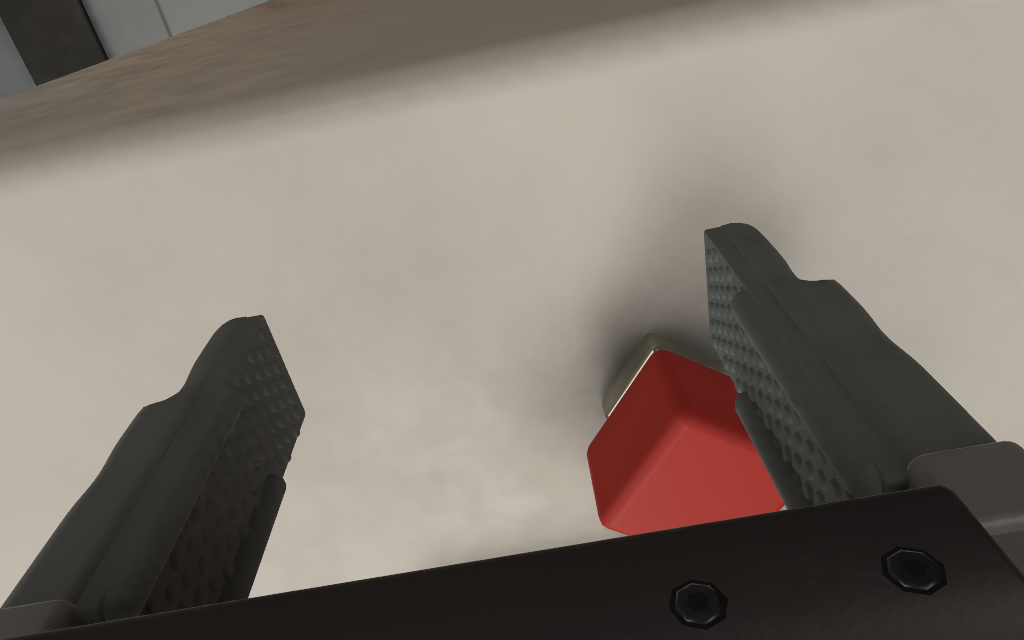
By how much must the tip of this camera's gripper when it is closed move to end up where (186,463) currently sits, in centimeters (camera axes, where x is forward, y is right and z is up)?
(-4.5, -4.6, -2.1)

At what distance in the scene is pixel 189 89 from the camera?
0.29 meters

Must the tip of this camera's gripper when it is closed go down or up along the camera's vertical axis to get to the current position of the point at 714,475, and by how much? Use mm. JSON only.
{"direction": "down", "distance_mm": 49}

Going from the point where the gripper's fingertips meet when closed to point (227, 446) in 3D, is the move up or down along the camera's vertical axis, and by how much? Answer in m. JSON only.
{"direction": "down", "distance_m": 0.021}

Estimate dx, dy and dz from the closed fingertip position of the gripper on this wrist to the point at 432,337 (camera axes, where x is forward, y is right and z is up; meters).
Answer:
(0.123, -0.027, -0.005)

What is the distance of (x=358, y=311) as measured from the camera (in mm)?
269

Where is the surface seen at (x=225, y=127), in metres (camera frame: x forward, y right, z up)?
(0.235, -0.097, 0.065)

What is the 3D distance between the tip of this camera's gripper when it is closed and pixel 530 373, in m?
0.14

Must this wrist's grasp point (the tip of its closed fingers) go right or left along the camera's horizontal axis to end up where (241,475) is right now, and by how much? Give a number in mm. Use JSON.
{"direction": "left", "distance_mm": 45}

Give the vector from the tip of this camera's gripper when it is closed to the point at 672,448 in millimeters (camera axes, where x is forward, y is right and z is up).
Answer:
(66, 55, -39)

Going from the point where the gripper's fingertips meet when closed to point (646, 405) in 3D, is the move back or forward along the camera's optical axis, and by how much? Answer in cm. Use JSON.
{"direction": "forward", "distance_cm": 8.3}

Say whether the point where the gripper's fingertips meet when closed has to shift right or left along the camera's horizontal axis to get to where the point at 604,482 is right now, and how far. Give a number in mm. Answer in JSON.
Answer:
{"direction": "right", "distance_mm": 37}

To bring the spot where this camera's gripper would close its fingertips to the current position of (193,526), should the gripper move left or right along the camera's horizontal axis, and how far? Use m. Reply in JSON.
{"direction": "left", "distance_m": 0.046}

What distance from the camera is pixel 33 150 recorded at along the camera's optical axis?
0.792ft

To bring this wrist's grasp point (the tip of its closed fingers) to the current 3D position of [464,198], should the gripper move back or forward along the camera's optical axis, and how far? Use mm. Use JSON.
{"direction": "forward", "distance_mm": 94}

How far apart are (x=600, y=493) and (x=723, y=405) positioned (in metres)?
0.05

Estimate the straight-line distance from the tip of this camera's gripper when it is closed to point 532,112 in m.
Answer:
0.11

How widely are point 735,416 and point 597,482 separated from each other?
5.5cm

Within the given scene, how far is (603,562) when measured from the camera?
0.209 feet

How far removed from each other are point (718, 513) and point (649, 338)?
0.07 meters
